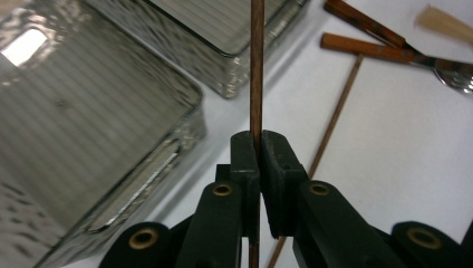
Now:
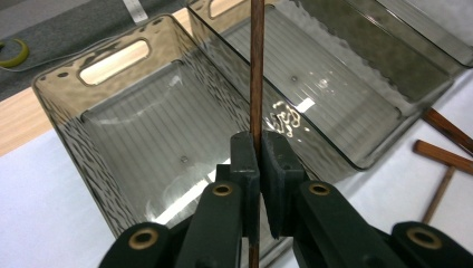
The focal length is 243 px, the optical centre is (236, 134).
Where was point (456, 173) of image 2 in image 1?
[365, 60]
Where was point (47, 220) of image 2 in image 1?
out of view
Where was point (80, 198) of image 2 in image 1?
out of view
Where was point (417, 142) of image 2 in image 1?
[323, 35]
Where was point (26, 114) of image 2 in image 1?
out of view
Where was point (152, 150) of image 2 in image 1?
[20, 100]
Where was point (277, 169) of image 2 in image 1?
on the gripper
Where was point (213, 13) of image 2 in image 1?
out of view
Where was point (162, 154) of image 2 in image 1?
[33, 103]
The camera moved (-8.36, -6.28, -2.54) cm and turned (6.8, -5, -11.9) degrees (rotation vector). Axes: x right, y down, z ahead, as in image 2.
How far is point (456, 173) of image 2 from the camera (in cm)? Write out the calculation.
Same point in image 1: (365, 60)
Lens distortion: small
With the camera's turn undone = (365, 60) rotated by (-6.8, 5, 11.9) degrees = (400, 118)
Shift in x = 400 - 456 = -56 px
Pixels from centre = 400 - 236 = 164 px
Depth = (focal length * move right - pixels from centre * move ahead) / shift = (243 * (-8.36) - 164 * (-2.54)) / (-56) = (-2031.48 - (-416.56)) / (-56) = -1614.92 / (-56) = 28.8 cm
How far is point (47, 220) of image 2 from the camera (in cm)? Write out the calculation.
Same point in image 1: out of view, so can't triangulate
Estimated depth: about 25.2 cm
